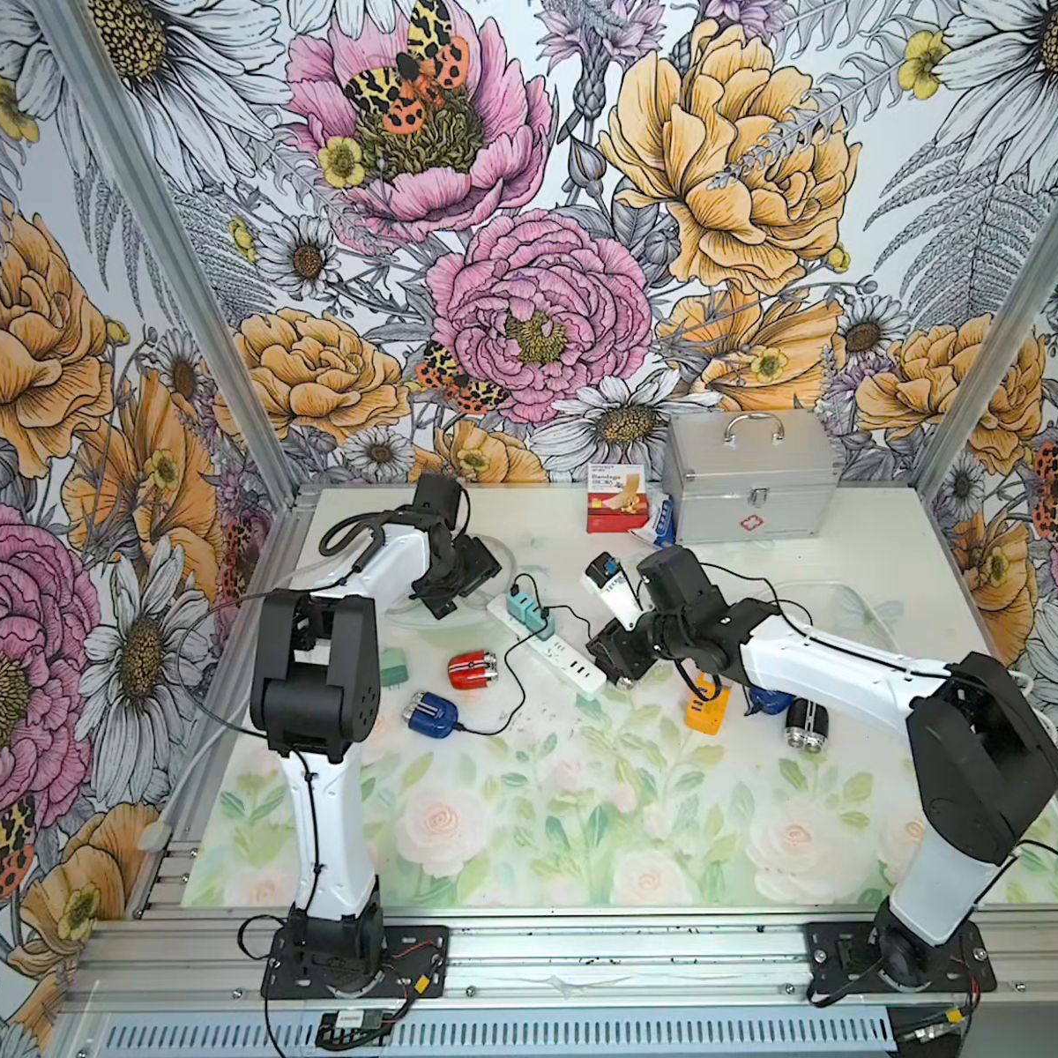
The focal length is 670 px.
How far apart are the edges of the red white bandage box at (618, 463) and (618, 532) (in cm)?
14.0
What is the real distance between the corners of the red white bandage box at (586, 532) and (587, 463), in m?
0.138
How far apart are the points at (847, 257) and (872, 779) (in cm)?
72.3
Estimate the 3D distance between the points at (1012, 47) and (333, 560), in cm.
114.8
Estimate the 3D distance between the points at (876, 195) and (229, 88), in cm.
81.6
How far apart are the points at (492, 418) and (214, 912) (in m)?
0.805
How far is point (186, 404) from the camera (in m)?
0.962
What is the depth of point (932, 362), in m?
1.082
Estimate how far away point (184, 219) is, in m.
0.901
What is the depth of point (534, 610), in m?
0.977
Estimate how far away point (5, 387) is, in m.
0.658
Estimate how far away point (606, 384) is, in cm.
110.6
